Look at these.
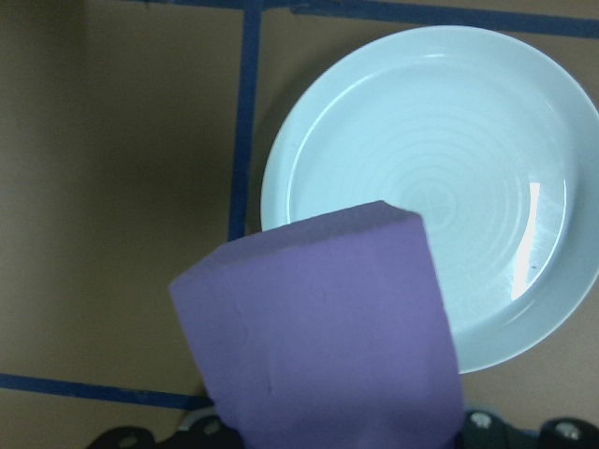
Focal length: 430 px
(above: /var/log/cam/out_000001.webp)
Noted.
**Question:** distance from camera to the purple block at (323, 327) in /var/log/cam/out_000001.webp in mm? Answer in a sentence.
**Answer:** I'd say 109 mm.

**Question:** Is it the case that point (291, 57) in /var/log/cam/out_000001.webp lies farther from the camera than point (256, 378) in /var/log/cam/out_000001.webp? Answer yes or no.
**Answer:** Yes.

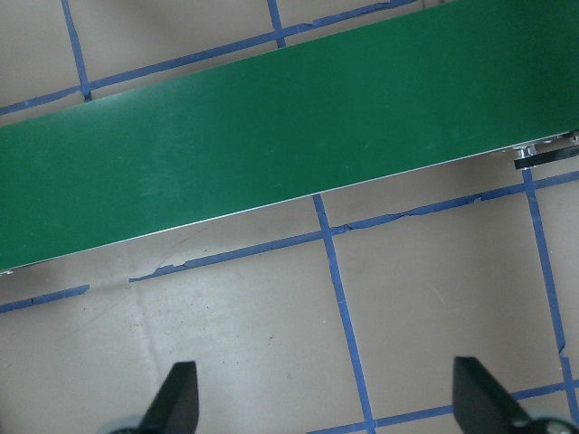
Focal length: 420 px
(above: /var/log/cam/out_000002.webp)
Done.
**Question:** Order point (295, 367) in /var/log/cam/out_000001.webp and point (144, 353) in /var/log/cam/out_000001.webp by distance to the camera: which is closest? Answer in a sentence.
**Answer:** Point (295, 367) in /var/log/cam/out_000001.webp is in front.

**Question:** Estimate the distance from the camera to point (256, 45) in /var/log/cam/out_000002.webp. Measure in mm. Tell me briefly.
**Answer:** Roughly 492 mm from the viewpoint.

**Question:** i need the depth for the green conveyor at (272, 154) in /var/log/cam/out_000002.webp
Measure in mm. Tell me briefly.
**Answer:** Approximately 425 mm.

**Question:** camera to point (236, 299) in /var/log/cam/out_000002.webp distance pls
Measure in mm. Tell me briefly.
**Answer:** Somewhere near 514 mm.

